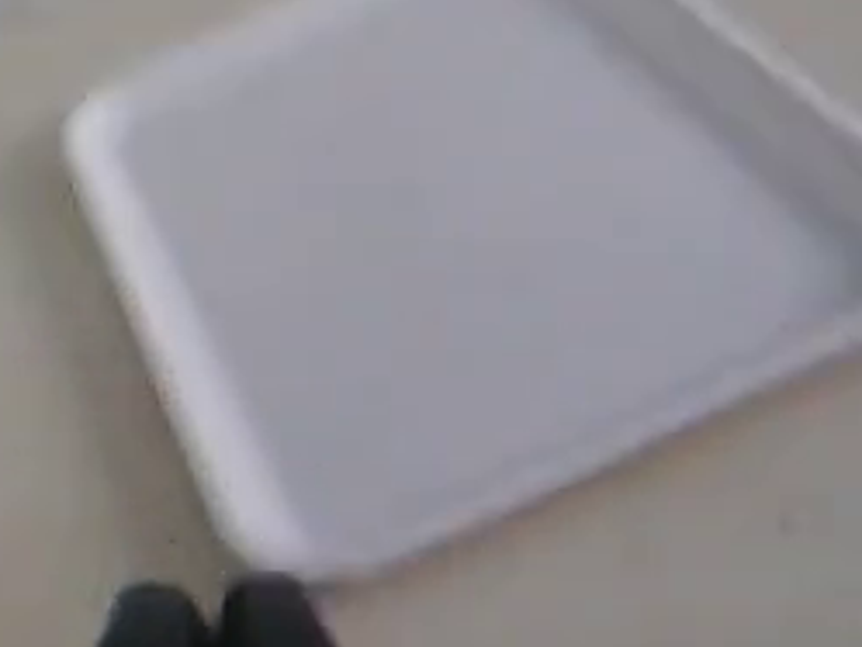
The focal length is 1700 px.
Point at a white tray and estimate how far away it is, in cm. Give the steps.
Pixel: (469, 219)
Edges: (151, 369), (789, 66)
Size in pixels = √((789 - 151)² + (369 - 66)²) = 706 px
Real size ≈ 20.1 cm
Distance from the camera = focal length · real size / size in pixels = 1700 · 20.1 / 706 = 48.4 cm
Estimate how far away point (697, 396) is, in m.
0.407
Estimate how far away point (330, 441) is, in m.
0.444
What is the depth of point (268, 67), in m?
0.604
